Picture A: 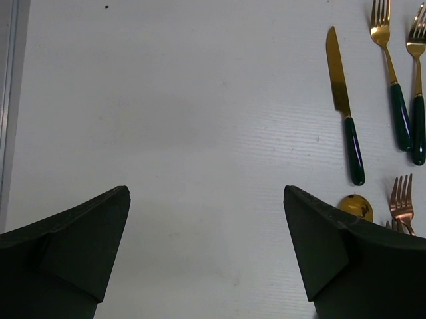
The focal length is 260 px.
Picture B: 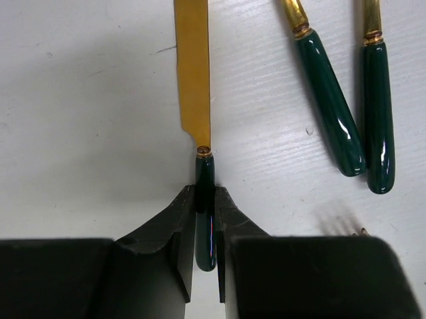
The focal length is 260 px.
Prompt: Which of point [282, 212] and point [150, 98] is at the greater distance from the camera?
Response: Point [282, 212]

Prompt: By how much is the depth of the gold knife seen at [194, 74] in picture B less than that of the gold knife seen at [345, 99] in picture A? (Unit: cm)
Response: 19.5 centimetres

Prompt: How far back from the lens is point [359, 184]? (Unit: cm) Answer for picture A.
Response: 30.6 centimetres

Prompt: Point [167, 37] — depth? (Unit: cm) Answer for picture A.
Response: 31.8 centimetres

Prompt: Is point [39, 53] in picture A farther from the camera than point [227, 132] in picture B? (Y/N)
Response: Y

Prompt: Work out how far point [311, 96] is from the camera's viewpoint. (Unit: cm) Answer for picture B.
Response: 12.8 centimetres

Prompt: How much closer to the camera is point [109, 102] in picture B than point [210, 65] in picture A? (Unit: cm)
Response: 19.3 centimetres

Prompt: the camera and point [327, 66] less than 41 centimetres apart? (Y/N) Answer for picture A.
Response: Y

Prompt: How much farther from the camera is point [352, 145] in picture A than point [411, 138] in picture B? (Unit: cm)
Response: 16.5 centimetres

